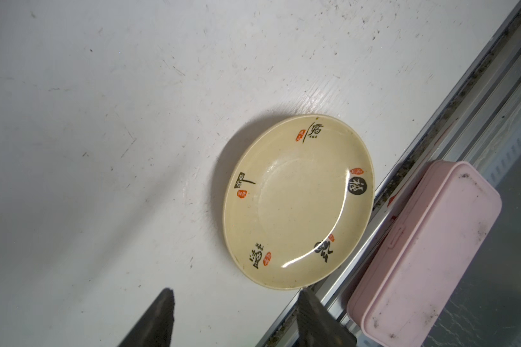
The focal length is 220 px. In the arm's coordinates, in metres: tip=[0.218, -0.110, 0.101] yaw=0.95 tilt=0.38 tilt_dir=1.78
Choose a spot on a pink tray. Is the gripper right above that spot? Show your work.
Pink tray: at (424, 255)
Going straight down, the gripper lands at: (204, 218)
Gap right in the image ≈ 0.227 m
Gap up in the image ≈ -0.053 m
Image right, in the arm's axes = (cos(yaw), sin(yaw)) = (cos(0.95), sin(0.95)) = (0.582, 0.813)
Image up, in the arm's axes = (-sin(yaw), cos(yaw)) = (-0.813, 0.582)
Move = gap right · image right + gap up · image up = 0.227 · (0.582, 0.813) + (-0.053) · (-0.813, 0.582) = (0.175, 0.154) m
New position = tip + move = (0.218, -0.110) + (0.175, 0.154) = (0.393, 0.044) m
Distance to move = √(0.175² + 0.154²) = 0.233 m
Lined up (within 0.02 m)? 0.233 ≥ 0.02, so no
